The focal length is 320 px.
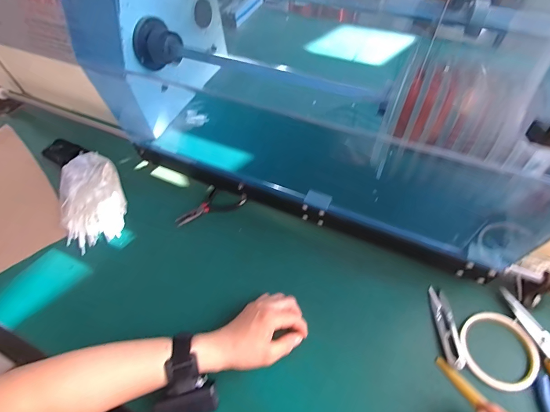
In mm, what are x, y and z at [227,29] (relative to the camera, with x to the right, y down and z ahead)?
(-129, -480, 867)

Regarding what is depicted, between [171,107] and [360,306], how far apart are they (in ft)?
1.763

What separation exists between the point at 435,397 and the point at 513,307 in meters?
0.171

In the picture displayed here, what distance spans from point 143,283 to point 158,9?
0.477 m

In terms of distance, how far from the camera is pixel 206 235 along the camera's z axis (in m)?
0.533

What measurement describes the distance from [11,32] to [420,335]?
0.936 meters

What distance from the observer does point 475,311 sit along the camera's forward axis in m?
0.439

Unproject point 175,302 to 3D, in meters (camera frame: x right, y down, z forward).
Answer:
(-0.163, 0.157, 0.512)

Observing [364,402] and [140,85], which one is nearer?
[364,402]

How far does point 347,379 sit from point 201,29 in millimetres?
705

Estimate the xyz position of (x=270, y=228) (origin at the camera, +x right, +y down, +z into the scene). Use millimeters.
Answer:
(-8, 38, 517)

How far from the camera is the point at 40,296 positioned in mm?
487

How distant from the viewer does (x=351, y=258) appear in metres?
0.484

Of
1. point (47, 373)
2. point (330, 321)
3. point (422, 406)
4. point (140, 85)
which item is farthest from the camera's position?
point (140, 85)

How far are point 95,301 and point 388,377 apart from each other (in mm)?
452

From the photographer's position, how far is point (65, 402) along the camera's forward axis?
0.297m

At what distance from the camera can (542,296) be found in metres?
0.443

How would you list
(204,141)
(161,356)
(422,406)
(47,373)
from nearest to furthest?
(47,373) → (161,356) → (422,406) → (204,141)

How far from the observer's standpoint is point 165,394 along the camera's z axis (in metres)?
0.369

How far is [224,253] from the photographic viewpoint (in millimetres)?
522

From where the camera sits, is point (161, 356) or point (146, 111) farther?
point (146, 111)

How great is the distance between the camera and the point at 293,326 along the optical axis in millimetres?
404

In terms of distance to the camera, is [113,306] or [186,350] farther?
[113,306]
